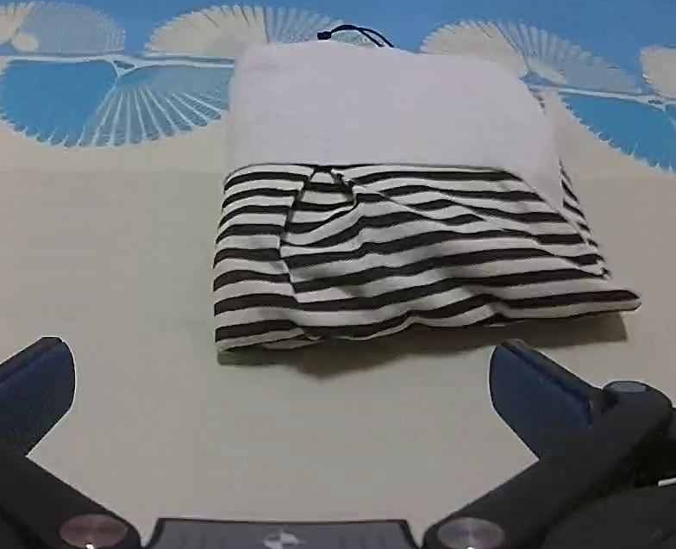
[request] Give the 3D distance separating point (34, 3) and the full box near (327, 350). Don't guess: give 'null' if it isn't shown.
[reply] null
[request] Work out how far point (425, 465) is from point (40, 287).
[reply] 26.8 cm
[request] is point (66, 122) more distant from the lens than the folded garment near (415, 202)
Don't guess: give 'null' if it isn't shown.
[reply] yep
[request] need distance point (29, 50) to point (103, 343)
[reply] 42.8 cm
